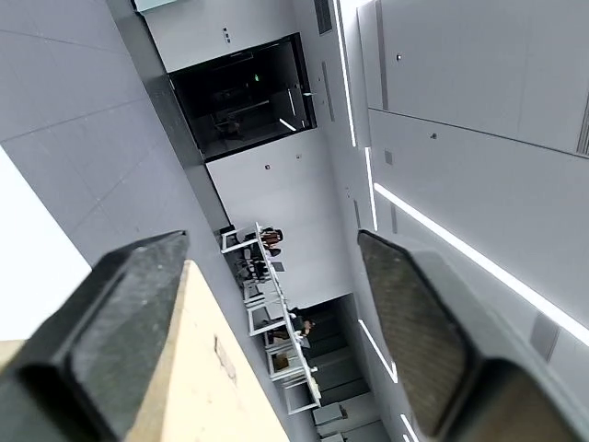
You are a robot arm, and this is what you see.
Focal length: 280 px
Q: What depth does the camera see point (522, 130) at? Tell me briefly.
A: 1.54 m.
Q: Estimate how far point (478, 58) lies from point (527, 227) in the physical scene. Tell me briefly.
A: Just about 1.06 m.
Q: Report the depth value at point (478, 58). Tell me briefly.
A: Roughly 1.68 m.
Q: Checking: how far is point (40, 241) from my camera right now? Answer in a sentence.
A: It's roughly 0.33 m from the lens.
